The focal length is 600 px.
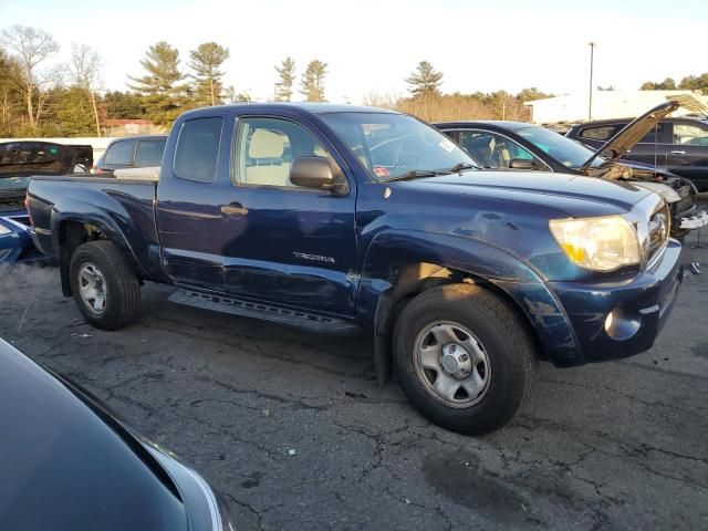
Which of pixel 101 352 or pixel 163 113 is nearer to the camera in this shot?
pixel 101 352

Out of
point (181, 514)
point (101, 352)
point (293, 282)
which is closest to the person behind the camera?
point (181, 514)

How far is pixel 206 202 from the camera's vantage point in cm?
439

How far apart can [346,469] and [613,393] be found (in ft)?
6.27

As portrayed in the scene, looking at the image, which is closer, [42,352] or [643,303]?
[643,303]

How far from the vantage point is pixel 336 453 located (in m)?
3.29

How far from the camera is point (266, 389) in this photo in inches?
162

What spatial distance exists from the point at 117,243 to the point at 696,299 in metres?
5.46

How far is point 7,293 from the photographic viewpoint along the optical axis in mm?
6848

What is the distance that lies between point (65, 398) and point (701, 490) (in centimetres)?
283

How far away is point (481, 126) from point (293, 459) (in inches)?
208

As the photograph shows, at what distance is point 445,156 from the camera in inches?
175

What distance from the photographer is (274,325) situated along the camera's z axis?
17.9 feet

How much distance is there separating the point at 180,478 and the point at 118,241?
3675 mm

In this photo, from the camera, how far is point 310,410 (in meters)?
3.79

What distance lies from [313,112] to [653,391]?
294cm

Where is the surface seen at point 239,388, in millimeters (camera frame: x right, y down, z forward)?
(-798, 860, 4152)

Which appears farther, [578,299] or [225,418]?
[225,418]

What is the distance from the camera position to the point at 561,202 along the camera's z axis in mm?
3182

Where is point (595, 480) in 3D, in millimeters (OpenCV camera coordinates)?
(1203, 1071, 2965)

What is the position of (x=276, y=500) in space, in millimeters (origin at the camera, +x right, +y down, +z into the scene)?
(-377, 1137, 2881)

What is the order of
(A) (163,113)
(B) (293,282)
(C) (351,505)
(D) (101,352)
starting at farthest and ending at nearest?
1. (A) (163,113)
2. (D) (101,352)
3. (B) (293,282)
4. (C) (351,505)

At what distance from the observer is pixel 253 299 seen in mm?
4332
